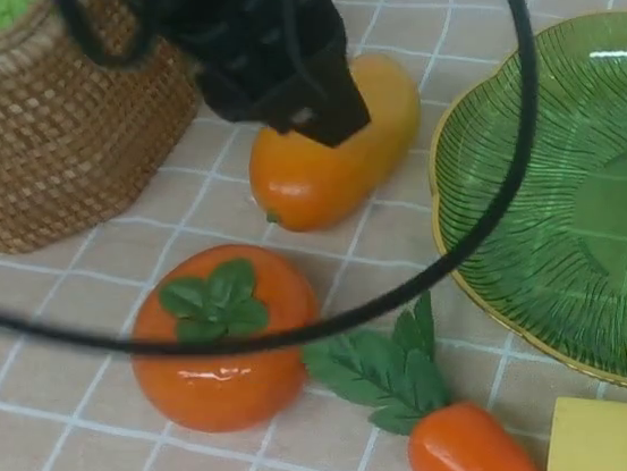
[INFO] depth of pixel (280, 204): 0.528 meters
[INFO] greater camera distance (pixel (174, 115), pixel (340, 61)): pixel (174, 115)
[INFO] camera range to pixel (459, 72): 0.613 meters
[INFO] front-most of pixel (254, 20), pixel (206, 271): pixel (254, 20)
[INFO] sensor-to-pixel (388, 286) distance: 0.522 meters
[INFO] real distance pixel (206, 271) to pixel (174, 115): 0.157 meters
